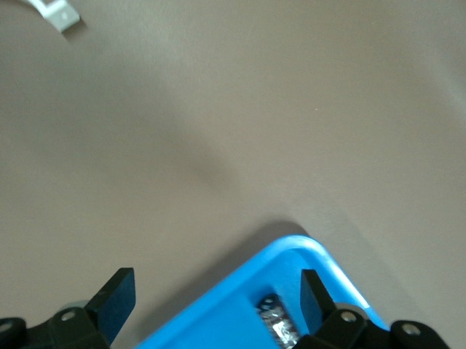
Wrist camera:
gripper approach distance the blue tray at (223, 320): 13.3cm
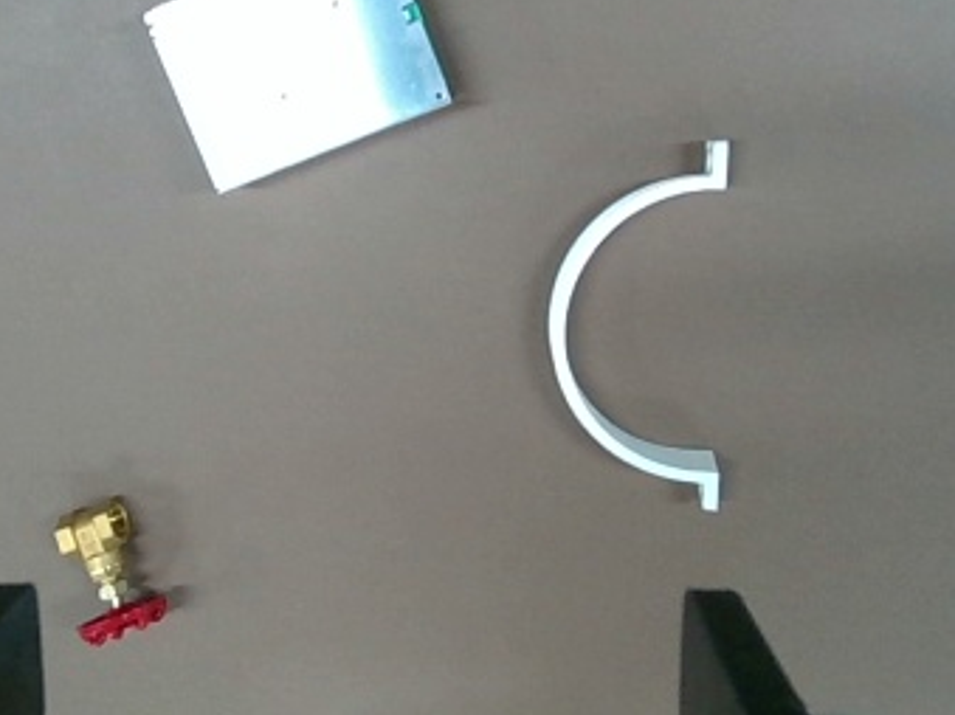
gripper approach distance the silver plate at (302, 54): 39.8cm
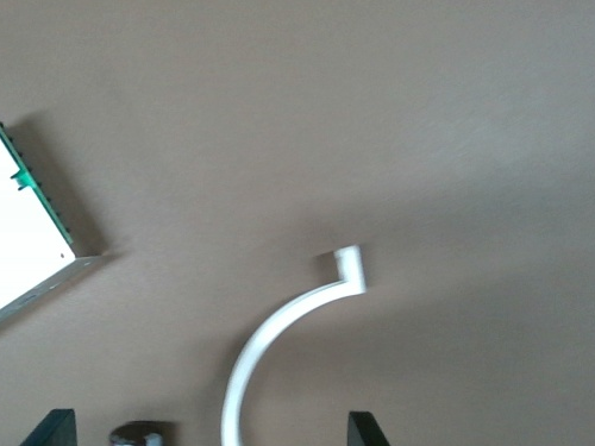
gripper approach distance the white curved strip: 8.1cm
